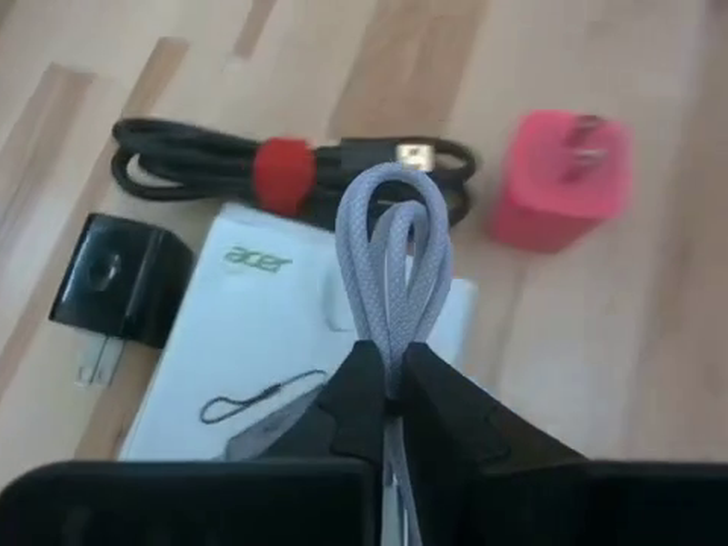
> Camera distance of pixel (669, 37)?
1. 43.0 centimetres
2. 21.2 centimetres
2
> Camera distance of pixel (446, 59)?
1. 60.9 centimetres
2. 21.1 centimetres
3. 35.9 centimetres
2
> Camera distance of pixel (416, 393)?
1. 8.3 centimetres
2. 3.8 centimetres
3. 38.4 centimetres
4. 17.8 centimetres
1
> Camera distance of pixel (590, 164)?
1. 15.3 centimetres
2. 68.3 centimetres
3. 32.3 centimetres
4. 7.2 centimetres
1
